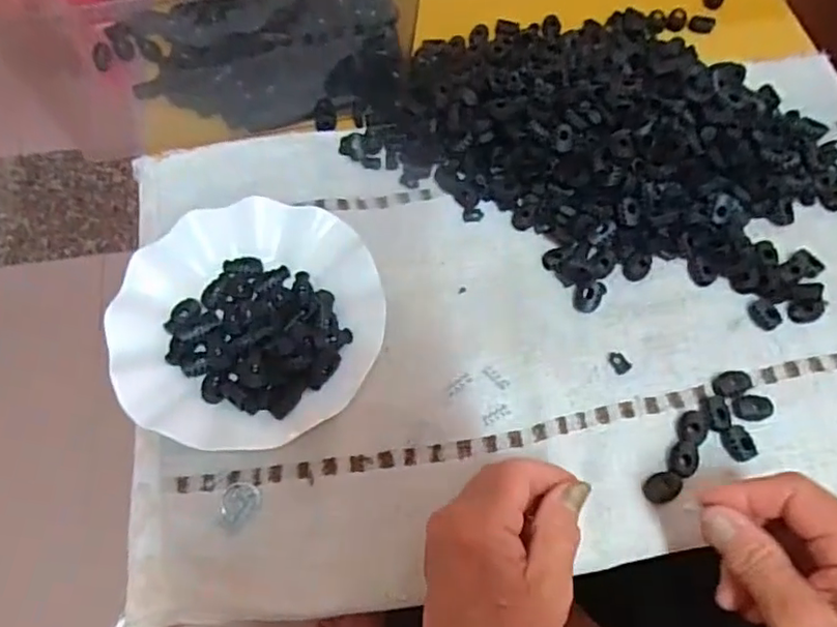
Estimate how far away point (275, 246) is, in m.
0.41
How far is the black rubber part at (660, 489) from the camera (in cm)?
37.9
